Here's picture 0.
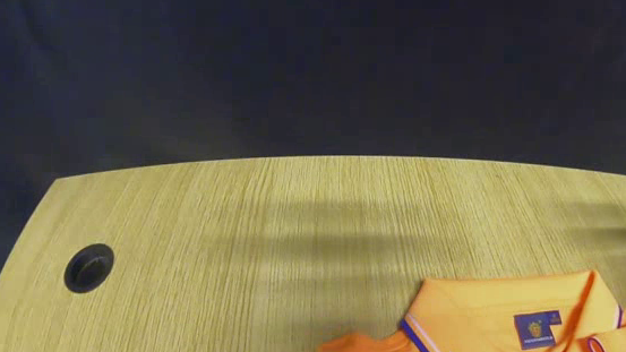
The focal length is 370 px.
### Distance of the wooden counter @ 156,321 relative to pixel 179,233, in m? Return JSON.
{"estimate_m": 0.097}

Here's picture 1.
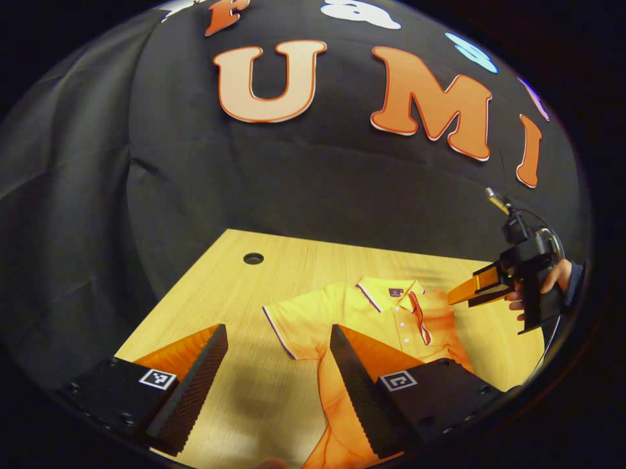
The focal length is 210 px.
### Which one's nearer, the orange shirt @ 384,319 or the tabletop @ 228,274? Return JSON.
{"estimate": "orange shirt"}

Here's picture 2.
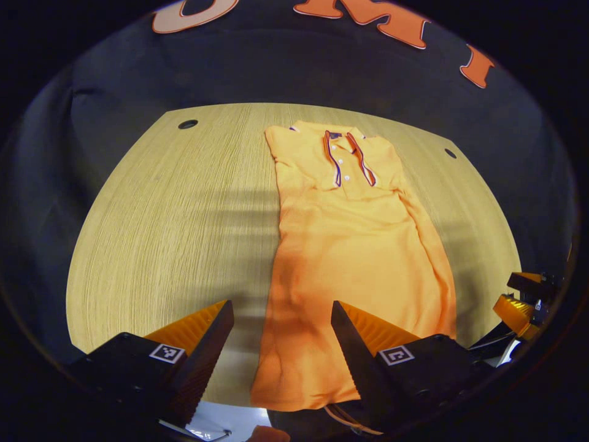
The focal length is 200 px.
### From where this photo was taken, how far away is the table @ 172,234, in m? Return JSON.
{"estimate_m": 0.242}

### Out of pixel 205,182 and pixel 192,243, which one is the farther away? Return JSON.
{"estimate": "pixel 205,182"}

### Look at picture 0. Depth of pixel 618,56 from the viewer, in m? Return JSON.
{"estimate_m": 0.223}

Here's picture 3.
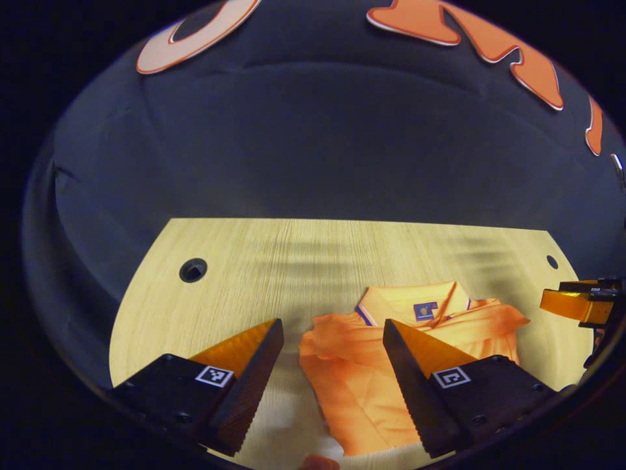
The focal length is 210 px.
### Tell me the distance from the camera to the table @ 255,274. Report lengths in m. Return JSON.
{"estimate_m": 0.321}

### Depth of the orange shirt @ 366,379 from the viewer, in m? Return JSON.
{"estimate_m": 0.178}

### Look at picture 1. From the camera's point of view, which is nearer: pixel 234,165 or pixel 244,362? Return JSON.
{"estimate": "pixel 244,362"}

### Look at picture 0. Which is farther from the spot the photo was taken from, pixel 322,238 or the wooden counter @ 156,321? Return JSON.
{"estimate": "pixel 322,238"}

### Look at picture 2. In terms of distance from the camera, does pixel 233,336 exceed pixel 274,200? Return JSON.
{"estimate": false}

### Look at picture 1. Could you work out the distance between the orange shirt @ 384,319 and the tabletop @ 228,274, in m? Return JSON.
{"estimate_m": 0.378}

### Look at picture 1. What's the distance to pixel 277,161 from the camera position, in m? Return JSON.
{"estimate_m": 0.529}

